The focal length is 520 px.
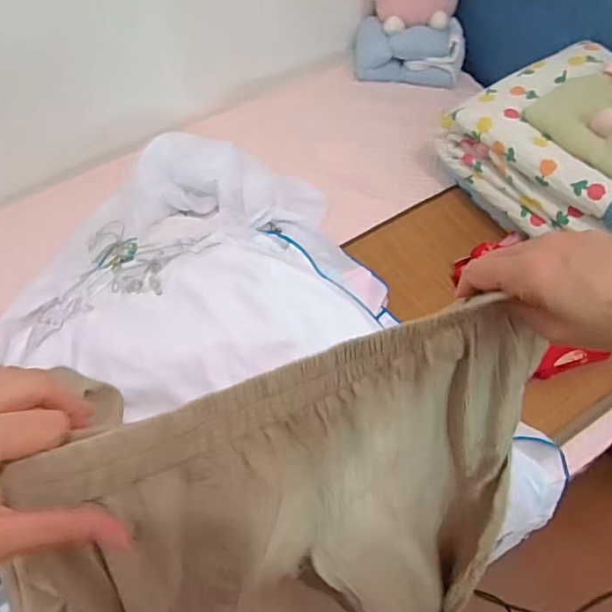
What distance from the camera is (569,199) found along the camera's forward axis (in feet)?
3.104

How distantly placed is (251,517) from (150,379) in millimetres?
565

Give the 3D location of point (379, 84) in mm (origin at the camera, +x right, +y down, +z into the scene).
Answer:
(196, -578, 1420)

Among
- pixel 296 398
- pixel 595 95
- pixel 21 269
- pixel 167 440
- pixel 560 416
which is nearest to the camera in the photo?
pixel 167 440

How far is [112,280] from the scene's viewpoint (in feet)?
3.438

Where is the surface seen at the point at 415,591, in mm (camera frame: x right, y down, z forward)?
(163, 427, 737)

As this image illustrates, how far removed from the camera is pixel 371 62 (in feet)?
4.617

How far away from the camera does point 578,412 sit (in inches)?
35.44

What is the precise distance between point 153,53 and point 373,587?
1.167 m

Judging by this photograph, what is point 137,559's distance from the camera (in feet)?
0.958

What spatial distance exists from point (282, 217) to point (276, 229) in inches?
1.09

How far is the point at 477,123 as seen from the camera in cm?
104.8

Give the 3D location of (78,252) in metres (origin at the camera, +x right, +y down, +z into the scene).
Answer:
(-0.473, -0.107, 1.124)

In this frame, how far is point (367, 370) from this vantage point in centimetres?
33.3

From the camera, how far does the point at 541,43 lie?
4.144ft

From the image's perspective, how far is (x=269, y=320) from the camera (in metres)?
0.919

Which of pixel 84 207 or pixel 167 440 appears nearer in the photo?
pixel 167 440

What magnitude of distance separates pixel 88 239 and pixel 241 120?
1.621 ft

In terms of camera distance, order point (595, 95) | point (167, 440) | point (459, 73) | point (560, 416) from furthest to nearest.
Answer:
point (459, 73), point (595, 95), point (560, 416), point (167, 440)

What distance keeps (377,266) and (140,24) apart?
0.720 m

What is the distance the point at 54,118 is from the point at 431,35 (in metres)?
0.930

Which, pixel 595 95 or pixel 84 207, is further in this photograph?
pixel 84 207
